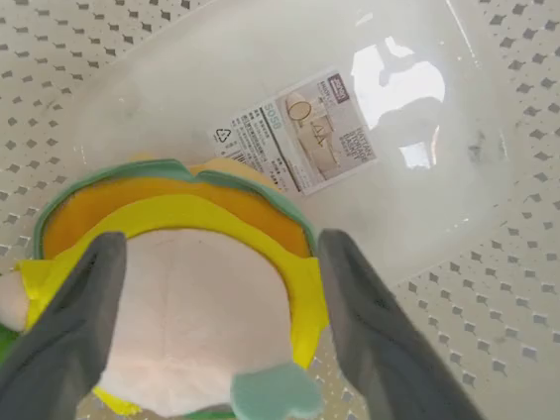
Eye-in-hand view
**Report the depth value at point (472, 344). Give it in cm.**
22.7 centimeters from the camera.

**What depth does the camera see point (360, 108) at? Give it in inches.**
It's about 11.5 inches away.

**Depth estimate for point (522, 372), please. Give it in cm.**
Estimated at 19.5 centimeters.

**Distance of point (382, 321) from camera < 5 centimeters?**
No.

